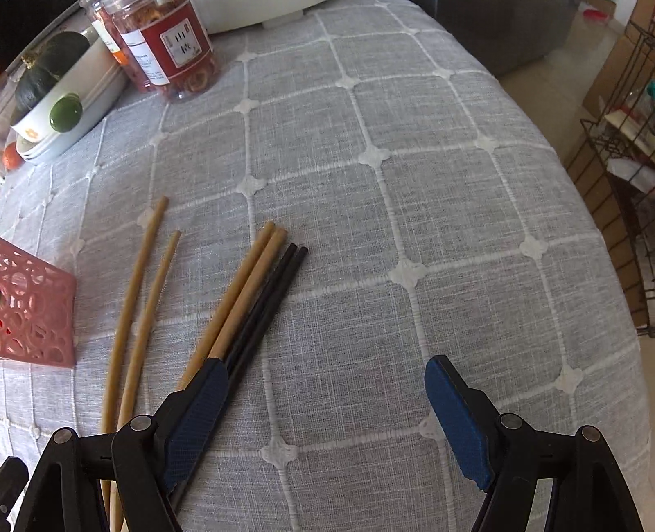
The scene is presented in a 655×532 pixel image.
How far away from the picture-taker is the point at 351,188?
154 mm

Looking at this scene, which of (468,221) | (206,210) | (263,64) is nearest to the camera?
(468,221)

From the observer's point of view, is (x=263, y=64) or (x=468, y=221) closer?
(x=468, y=221)

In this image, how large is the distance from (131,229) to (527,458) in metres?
0.23

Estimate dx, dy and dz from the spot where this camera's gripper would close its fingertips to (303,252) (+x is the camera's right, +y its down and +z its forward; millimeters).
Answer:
(-13, -47, 14)

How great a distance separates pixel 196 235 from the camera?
0.16 metres

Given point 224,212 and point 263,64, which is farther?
point 263,64

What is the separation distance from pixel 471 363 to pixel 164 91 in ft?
0.94

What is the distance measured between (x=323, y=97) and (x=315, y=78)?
2.5 cm

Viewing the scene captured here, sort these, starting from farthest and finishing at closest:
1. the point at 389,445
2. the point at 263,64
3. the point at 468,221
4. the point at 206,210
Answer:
the point at 263,64
the point at 206,210
the point at 468,221
the point at 389,445

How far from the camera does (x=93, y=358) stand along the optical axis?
0.14 m

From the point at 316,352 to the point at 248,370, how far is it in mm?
34

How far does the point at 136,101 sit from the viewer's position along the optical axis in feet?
0.68

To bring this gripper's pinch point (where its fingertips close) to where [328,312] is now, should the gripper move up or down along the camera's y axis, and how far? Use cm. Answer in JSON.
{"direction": "up", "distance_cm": 1.9}

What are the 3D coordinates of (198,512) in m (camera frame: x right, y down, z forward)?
(-0.069, 0.126, 0.109)

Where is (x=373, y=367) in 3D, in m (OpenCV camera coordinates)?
(0.020, 0.041, 0.126)

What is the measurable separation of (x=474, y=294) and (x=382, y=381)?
2.32 inches

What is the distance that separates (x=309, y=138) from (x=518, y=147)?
5.28 inches

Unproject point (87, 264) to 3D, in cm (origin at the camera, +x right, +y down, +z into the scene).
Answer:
(-17.1, -0.7, 16.1)

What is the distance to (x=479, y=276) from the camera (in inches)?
5.18

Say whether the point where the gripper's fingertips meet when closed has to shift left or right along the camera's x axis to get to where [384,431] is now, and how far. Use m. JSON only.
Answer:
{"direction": "right", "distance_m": 0.023}

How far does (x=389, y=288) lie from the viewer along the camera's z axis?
0.14 metres

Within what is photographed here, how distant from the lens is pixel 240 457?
118 millimetres

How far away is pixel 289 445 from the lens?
0.390 feet

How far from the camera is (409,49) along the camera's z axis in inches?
7.33

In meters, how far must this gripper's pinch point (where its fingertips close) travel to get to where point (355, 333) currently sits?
0.01

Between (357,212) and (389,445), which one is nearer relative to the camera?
(389,445)
